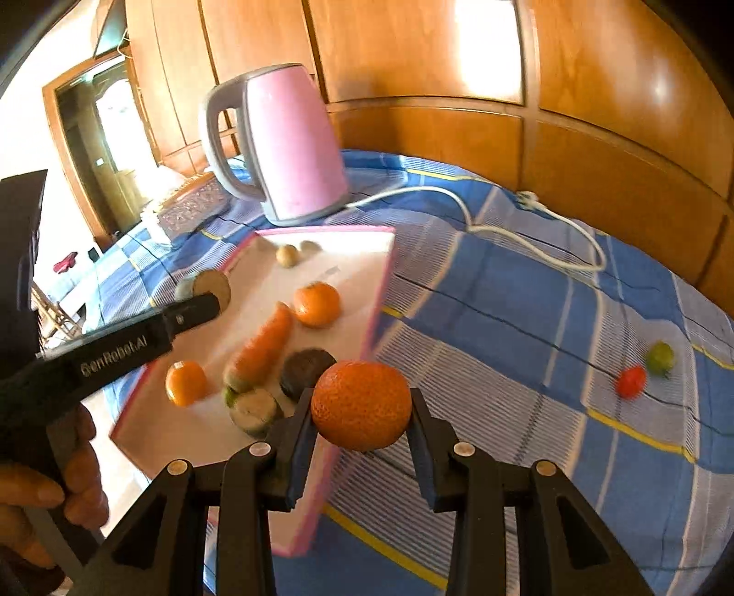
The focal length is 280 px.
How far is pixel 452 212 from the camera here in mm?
358

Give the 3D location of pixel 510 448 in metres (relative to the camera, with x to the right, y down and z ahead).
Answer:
(0.098, 0.084, 0.151)

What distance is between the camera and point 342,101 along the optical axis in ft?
1.369

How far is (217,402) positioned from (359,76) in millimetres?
533

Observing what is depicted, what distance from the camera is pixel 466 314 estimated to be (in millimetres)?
234

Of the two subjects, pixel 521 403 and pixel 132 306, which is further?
pixel 132 306

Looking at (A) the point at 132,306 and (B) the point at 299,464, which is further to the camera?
(A) the point at 132,306

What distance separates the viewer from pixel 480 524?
0.047m

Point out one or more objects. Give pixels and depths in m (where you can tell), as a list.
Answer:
- red tomato [630, 381]
- mandarin [360, 405]: 0.091 m

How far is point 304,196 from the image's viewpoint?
13.98 inches

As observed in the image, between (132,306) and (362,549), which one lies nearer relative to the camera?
(362,549)

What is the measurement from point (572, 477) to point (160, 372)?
34.1 cm

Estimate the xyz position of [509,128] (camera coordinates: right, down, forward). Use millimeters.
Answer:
(220, -282, 302)

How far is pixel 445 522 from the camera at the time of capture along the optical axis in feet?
0.415

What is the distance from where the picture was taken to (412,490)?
0.144 metres

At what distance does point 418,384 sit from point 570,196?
14.92 inches

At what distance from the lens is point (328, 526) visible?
13.3cm

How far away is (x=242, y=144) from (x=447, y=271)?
30.8 centimetres
